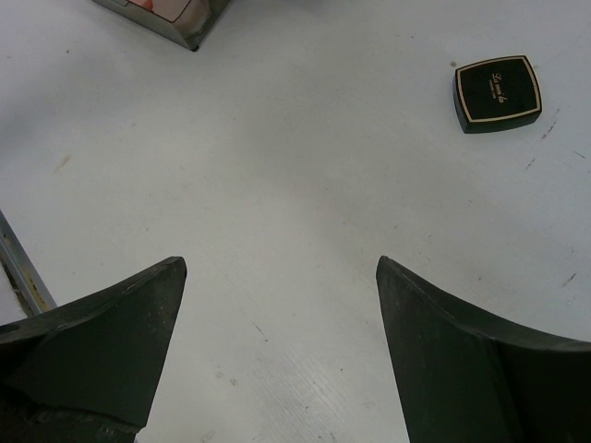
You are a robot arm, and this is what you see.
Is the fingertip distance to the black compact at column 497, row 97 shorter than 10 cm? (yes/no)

No

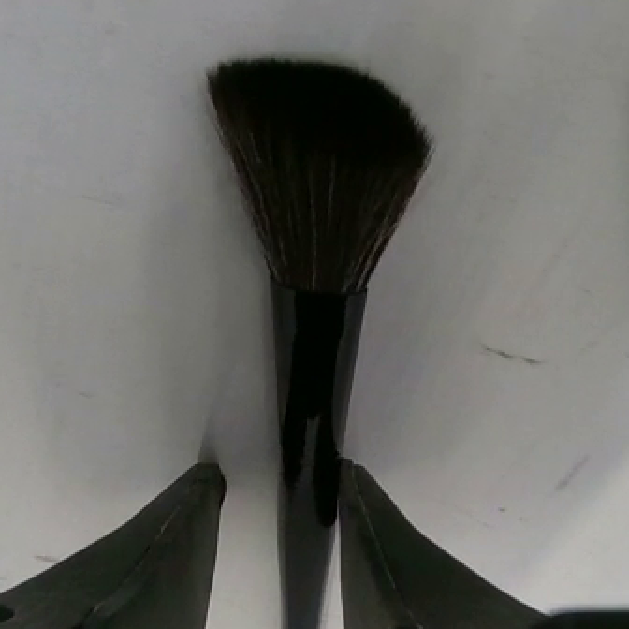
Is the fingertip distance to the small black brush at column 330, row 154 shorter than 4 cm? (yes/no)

No

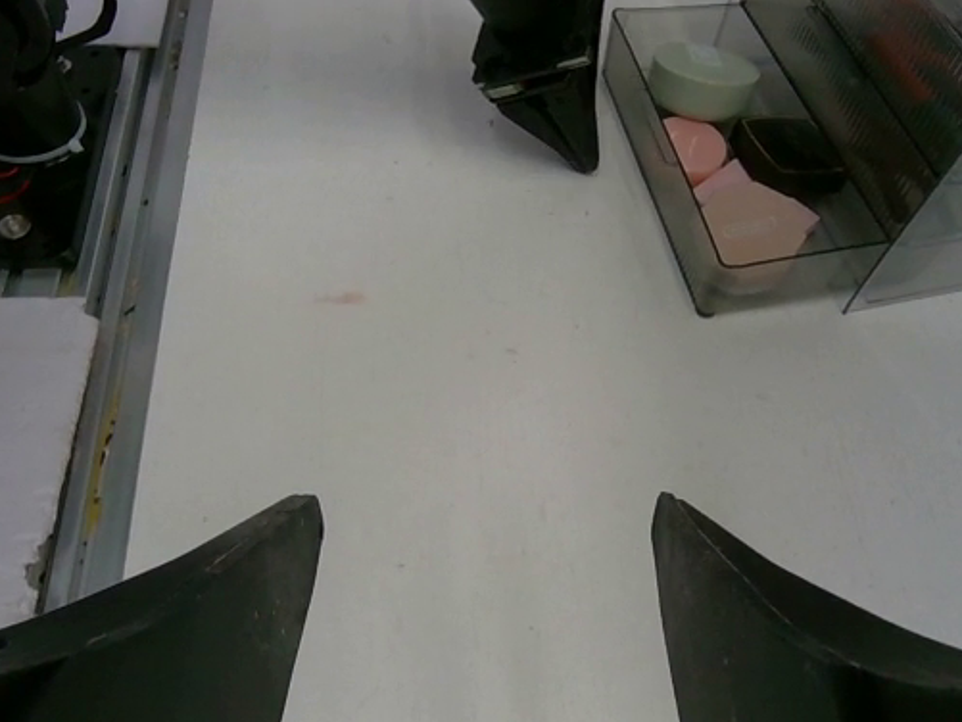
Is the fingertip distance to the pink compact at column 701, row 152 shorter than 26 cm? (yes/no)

No

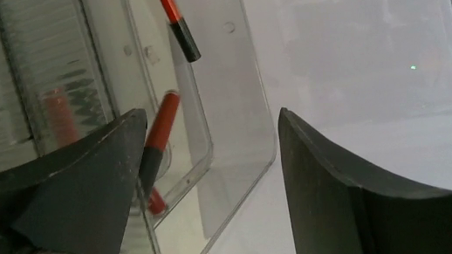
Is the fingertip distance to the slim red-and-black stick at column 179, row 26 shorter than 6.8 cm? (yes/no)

No

